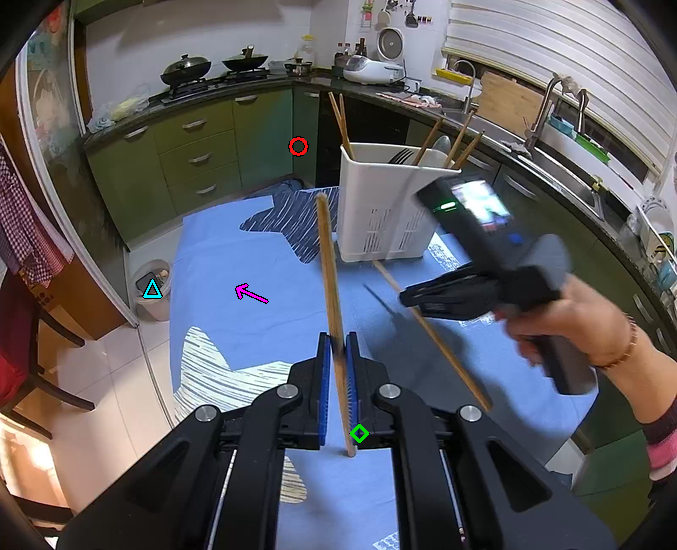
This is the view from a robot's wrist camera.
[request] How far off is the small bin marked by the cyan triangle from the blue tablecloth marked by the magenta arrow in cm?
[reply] ~95.1 centimeters.
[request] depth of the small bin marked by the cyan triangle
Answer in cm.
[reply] ~97.4 centimeters.
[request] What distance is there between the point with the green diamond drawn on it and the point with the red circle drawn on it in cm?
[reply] ~179.2 centimeters.
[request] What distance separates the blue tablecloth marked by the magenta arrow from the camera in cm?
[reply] ~33.5 centimeters.
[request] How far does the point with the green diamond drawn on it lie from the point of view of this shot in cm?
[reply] ~6.5 centimeters.
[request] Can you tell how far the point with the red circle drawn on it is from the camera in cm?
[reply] ~158.0 centimeters.
